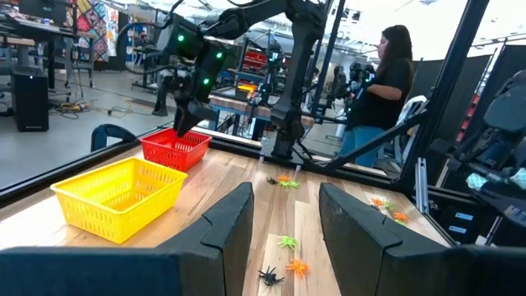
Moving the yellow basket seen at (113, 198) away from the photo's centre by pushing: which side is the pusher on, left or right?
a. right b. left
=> a. right
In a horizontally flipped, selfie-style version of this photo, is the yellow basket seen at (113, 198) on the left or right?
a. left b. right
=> b. right
